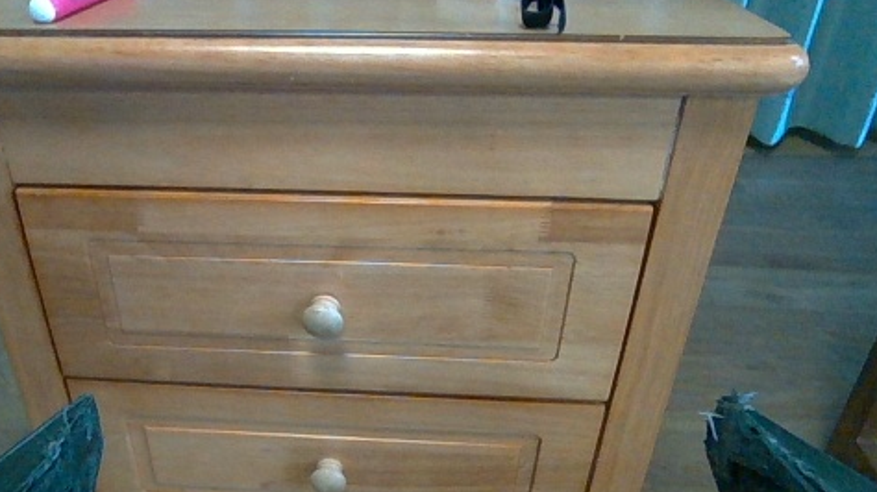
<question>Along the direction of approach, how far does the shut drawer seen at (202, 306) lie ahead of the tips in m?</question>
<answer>Counting only the direction the gripper points, the shut drawer seen at (202, 306) is ahead of the jaw tips by 0.313m.</answer>
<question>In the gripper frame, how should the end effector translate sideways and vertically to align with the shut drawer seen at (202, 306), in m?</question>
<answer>The in-plane displacement from the gripper axis to the shut drawer seen at (202, 306) amounts to 0.091m left and 0.197m down.</answer>
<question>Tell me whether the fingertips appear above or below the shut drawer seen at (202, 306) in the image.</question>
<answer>The fingertips appear below the shut drawer seen at (202, 306) in the image.</answer>
